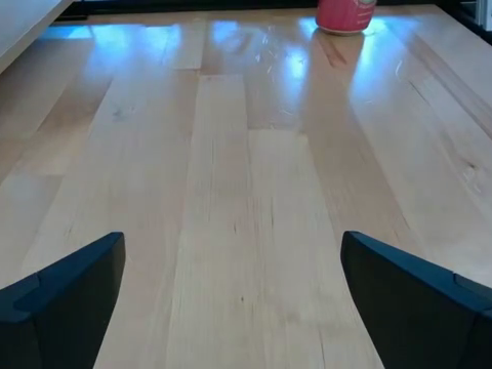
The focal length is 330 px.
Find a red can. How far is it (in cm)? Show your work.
Pixel: (344, 15)
Opposite edges: (317, 17), (371, 17)
Span in the image = 371 - 317 = 54 px
Actual span ≈ 6.1 cm
Distance from the camera = focal length * actual span / span in the image = 330 * 6.1 / 54 = 37.3 cm
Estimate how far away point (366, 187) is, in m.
0.23
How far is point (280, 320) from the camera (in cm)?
16.7
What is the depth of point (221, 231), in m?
0.21
